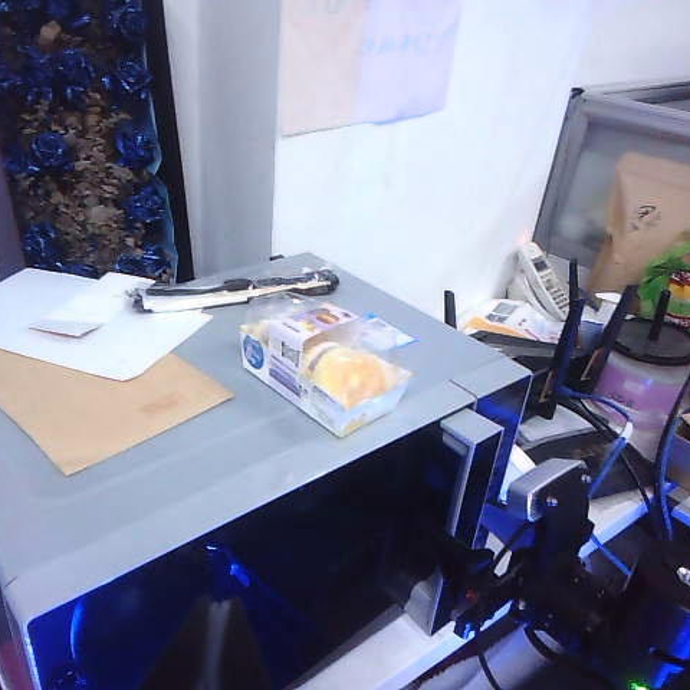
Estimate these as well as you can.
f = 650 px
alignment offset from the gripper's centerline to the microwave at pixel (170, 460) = 2.8in to the left, then 8.1in down.
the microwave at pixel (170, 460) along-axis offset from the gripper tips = 11.4in.
